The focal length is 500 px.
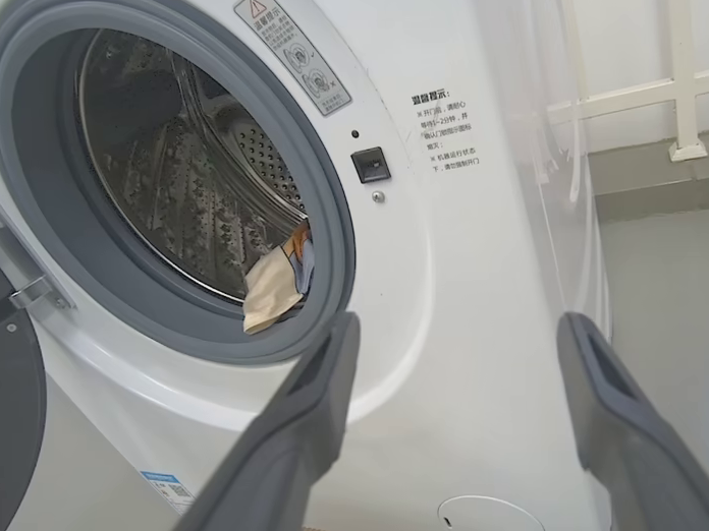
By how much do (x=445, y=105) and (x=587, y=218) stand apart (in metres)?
0.345

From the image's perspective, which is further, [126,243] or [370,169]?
[126,243]

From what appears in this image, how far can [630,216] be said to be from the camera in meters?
0.893

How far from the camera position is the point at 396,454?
0.451m

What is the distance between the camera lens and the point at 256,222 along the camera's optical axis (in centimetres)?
70.6

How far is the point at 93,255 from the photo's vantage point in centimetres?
53.0

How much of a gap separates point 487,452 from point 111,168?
0.475 meters

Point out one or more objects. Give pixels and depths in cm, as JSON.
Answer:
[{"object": "white railing", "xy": [684, 84], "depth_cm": 81.5}]

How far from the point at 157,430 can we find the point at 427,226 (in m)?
0.439

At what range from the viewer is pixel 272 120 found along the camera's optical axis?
0.327 m

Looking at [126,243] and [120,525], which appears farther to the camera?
[120,525]

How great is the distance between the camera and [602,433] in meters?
0.078

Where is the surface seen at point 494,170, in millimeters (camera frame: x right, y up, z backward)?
(77, 52, -265)

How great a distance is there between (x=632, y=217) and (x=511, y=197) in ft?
2.532

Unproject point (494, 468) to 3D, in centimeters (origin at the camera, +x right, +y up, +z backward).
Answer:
(11.7, -17.2, -41.0)

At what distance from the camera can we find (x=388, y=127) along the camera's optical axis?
297mm

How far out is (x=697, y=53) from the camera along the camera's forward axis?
2.632ft
